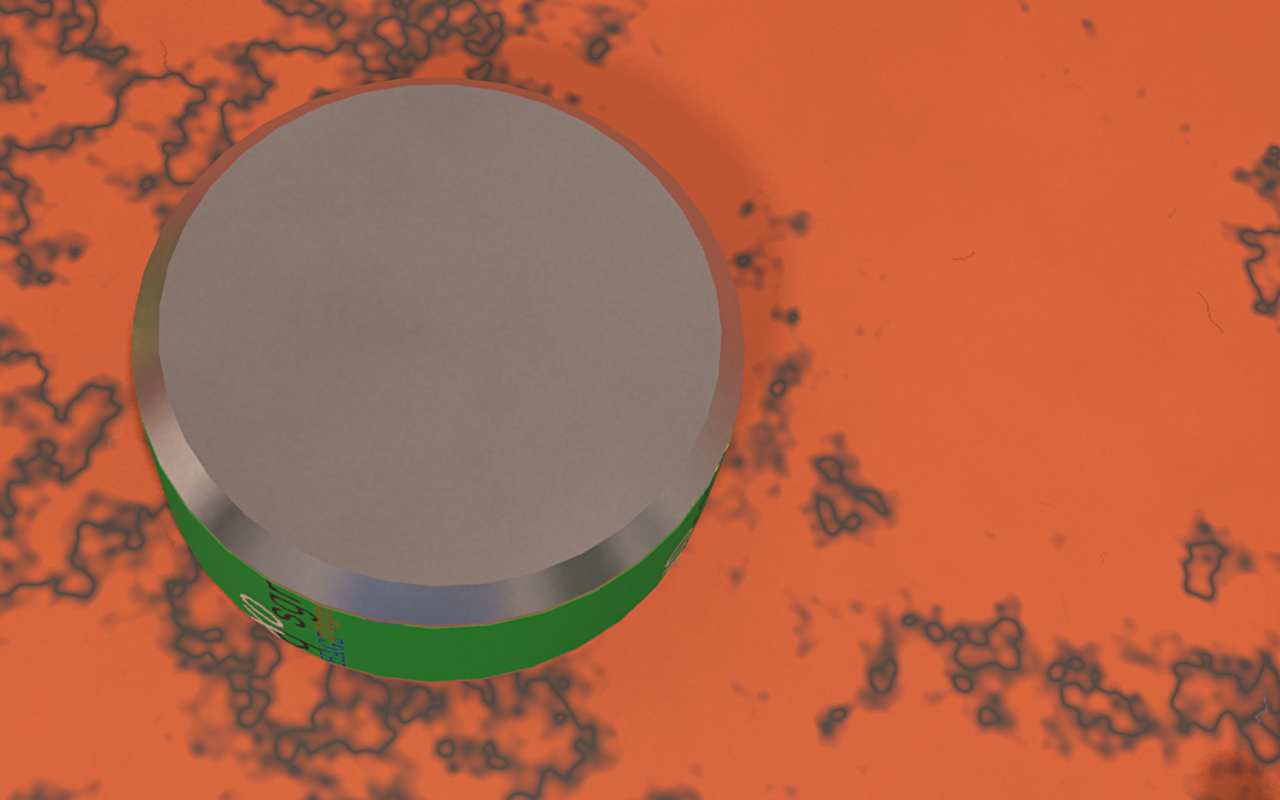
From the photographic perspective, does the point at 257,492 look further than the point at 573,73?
No

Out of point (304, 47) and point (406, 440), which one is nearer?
point (406, 440)

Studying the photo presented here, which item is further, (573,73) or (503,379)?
(573,73)

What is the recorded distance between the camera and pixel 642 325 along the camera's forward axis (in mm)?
264

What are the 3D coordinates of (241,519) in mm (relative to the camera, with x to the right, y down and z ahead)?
(-52, 16, 247)

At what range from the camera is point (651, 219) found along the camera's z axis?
10.69 inches

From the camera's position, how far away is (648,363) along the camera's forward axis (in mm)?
262

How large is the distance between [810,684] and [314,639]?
0.241 feet

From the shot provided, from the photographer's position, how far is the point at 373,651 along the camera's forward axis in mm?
260

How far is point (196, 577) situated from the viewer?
0.278 m

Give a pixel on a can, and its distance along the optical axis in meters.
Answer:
[437, 376], 0.258 meters

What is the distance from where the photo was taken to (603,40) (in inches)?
12.82

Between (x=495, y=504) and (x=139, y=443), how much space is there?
0.219 ft

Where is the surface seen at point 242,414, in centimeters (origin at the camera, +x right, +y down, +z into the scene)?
(-5.3, 0.2, 25.2)

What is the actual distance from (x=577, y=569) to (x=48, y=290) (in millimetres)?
103

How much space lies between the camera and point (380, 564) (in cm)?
24.6

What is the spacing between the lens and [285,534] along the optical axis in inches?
9.69

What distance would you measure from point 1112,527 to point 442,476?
0.111 m
